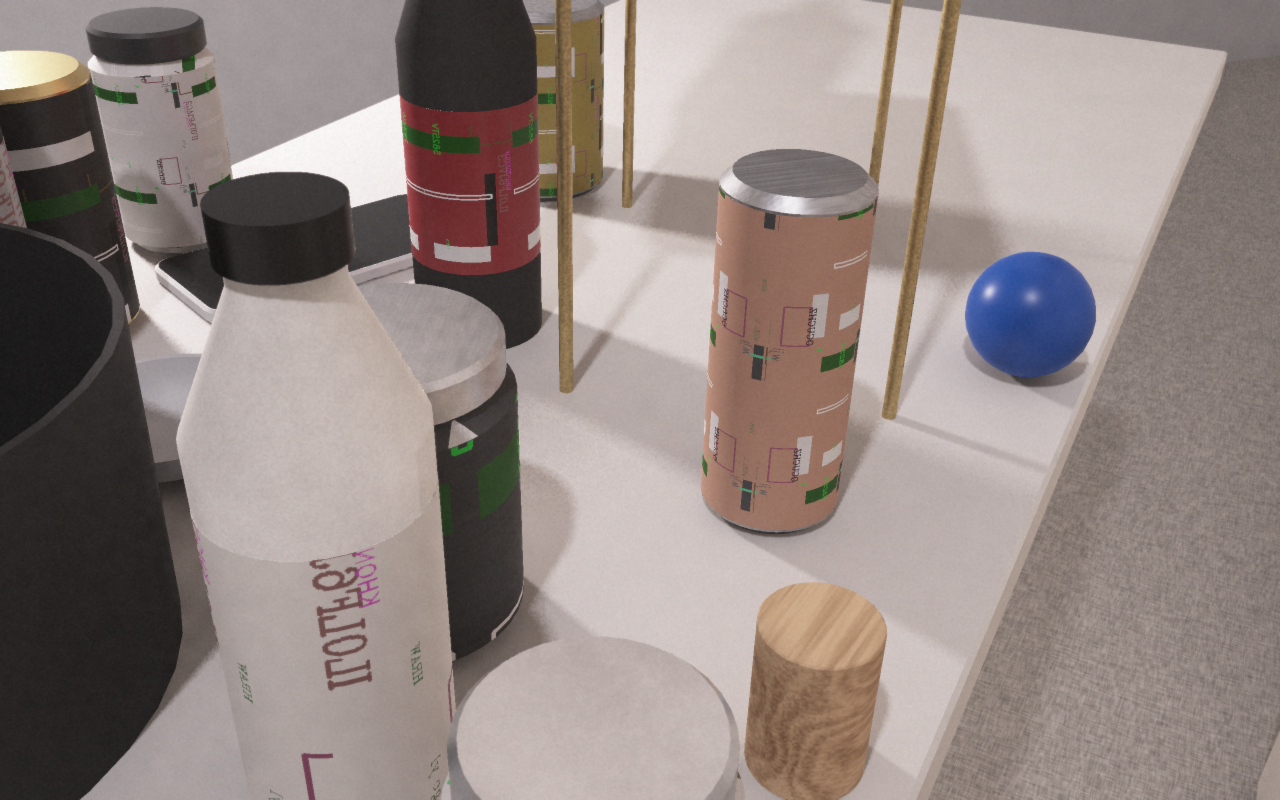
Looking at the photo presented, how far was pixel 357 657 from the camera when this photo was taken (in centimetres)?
28.6

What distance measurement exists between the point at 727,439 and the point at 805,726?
0.13 metres

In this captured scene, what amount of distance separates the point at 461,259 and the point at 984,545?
25.5 centimetres

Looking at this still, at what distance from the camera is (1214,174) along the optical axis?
3.04 metres

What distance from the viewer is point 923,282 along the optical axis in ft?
2.12

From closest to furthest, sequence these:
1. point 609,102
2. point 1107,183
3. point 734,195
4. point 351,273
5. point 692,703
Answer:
point 692,703
point 734,195
point 351,273
point 1107,183
point 609,102

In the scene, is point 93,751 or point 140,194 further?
point 140,194

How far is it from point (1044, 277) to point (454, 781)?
384 mm

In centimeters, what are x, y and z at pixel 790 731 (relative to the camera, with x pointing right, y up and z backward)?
(4.2, -9.1, -33.6)

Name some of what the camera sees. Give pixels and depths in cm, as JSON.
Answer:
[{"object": "bottle", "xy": [316, 508], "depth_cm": 26.1}, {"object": "ball", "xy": [1030, 314], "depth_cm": 52.6}]

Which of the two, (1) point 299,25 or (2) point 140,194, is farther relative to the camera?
(1) point 299,25

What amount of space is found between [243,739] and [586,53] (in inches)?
18.80

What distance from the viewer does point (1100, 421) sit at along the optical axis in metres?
2.03

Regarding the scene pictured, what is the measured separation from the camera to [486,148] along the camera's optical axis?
1.701 ft

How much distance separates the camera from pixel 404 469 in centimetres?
27.2

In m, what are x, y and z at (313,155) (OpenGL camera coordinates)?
(-0.210, 0.157, -0.783)

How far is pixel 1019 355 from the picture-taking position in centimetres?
53.5

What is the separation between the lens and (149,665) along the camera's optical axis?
14.41 inches
